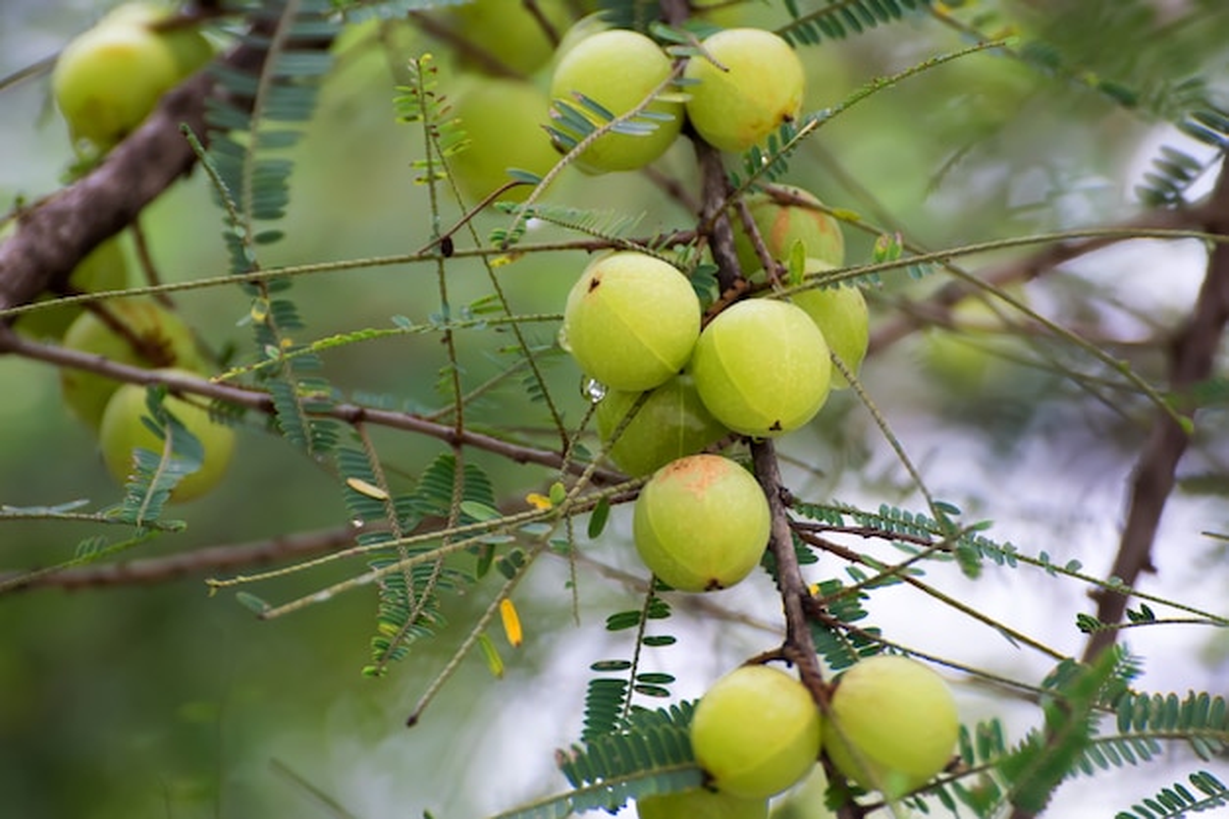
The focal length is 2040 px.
The distance between the lens and pixel <584, 340> is 46.8 cm.
The cluster of green fruit at pixel <709, 385> is at a depth of 46.1 cm.
The camera is separated from the ripe yellowish-green fruit at pixel <892, 725> by 41.3 cm.
For the green gooseberry fruit at pixel <619, 93> versus pixel <171, 346>, the deeper object is pixel <171, 346>.
